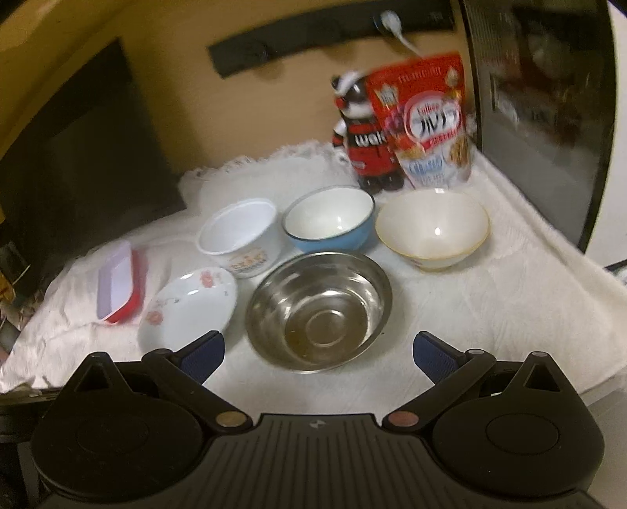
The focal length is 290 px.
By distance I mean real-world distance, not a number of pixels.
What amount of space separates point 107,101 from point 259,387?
1.943 feet

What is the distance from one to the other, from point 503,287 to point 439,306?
0.09m

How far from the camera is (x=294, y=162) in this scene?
605 mm

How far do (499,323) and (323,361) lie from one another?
21.0 cm

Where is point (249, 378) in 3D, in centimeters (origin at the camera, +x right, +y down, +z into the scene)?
(-8.4, 14.0, 33.1)

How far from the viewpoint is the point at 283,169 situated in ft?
1.97

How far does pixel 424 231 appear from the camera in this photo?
0.42 m

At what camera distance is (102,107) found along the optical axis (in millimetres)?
408

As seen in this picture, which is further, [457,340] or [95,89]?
[95,89]

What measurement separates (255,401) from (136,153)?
1.678 ft

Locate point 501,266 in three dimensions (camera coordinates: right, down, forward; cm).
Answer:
(24.9, 0.5, 34.3)

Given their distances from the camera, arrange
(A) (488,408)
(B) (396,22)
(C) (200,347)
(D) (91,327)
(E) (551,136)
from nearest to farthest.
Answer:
1. (A) (488,408)
2. (C) (200,347)
3. (E) (551,136)
4. (B) (396,22)
5. (D) (91,327)

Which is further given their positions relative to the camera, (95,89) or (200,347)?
(95,89)

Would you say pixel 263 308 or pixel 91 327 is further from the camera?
pixel 91 327

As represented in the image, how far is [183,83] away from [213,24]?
0.488ft

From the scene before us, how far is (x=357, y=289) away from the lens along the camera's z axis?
1.199 feet

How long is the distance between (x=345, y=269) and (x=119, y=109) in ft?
1.74

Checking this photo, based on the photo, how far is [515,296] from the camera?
302 mm

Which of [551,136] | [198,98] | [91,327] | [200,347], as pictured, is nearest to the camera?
[200,347]

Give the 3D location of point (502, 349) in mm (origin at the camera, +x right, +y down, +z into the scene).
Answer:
(198, 94, 262)

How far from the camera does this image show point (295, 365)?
29.5 centimetres

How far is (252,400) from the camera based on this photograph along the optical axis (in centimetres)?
30.6

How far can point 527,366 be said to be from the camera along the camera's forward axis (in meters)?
0.07
